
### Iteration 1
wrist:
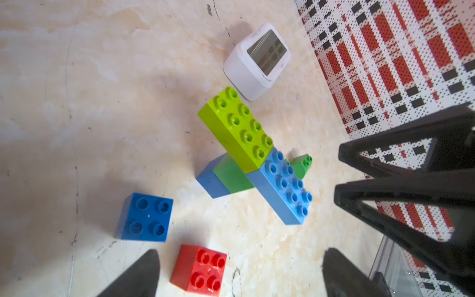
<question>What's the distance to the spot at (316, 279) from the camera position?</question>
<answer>~11.6 in</answer>

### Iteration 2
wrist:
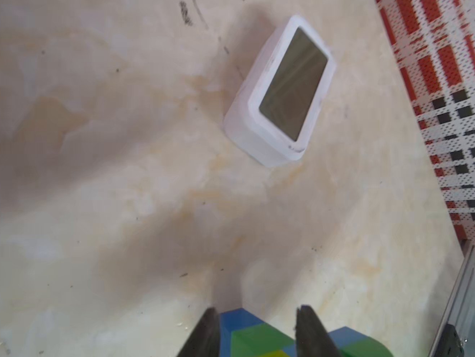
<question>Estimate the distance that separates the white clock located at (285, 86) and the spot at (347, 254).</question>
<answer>~8.4 in</answer>
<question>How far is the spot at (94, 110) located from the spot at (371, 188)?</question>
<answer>~13.7 in</answer>
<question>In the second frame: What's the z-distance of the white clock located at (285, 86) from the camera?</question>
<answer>~8.8 in</answer>
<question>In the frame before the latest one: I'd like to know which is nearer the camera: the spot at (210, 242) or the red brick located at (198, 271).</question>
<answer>the red brick located at (198, 271)</answer>
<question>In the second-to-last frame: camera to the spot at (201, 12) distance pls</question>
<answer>~12.3 in</answer>
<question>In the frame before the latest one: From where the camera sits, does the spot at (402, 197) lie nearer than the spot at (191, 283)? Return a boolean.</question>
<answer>true</answer>
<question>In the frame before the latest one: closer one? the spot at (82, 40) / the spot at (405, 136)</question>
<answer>the spot at (405, 136)</answer>
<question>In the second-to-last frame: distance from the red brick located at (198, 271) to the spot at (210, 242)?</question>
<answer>~2.1 in</answer>
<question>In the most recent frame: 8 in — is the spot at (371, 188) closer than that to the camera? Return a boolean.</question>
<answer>false</answer>
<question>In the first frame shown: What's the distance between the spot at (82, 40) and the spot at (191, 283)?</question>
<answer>~9.3 in</answer>
